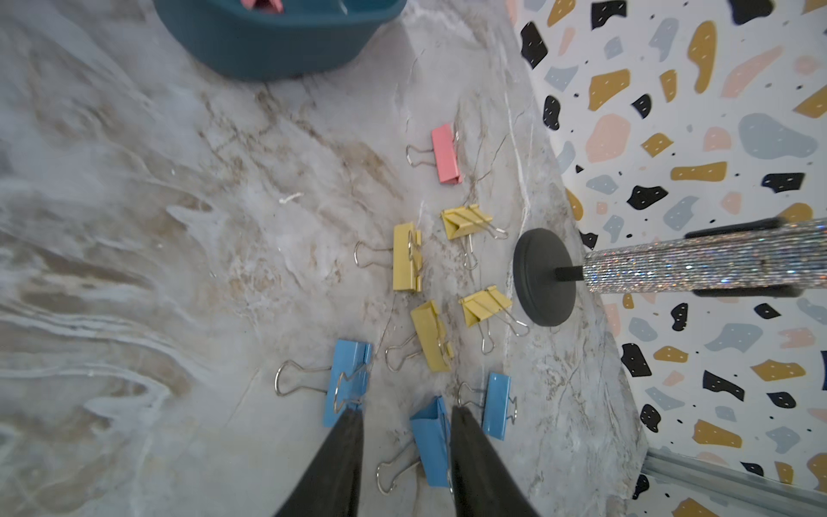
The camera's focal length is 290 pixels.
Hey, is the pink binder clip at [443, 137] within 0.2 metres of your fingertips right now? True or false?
False.
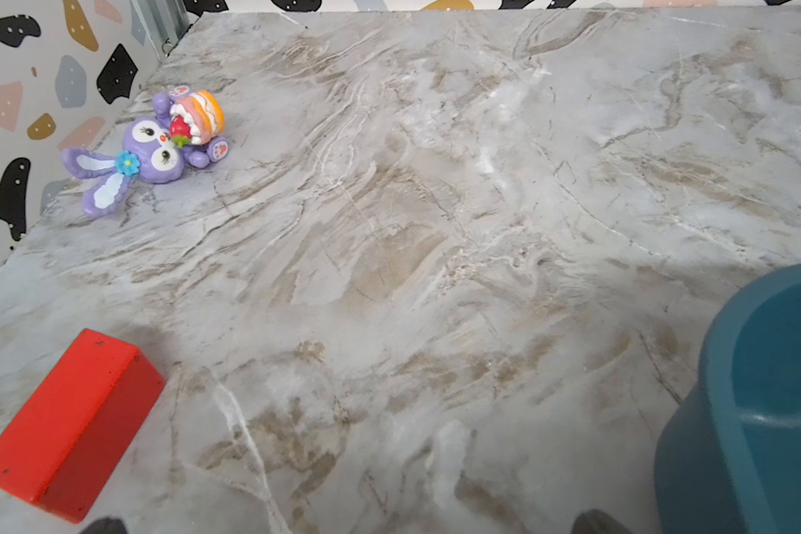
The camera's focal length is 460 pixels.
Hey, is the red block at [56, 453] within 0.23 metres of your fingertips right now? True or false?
True.
